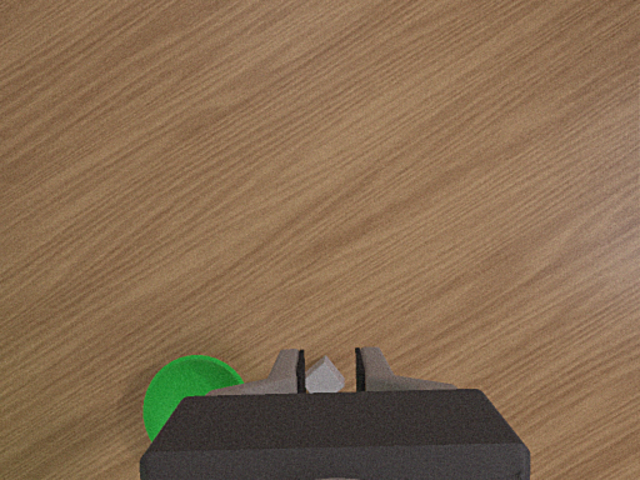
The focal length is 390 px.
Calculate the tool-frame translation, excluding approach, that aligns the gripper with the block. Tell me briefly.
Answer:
The move is 0.3 cm left and 5.5 cm down.
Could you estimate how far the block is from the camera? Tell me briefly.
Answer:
I'd say 27.0 cm.
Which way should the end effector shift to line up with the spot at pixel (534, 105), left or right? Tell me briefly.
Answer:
My answer: right.
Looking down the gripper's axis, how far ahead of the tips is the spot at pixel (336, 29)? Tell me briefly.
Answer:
Roughly 17.0 cm ahead of the tips.
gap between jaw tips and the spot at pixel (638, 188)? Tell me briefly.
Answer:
Approximately 27.6 cm.
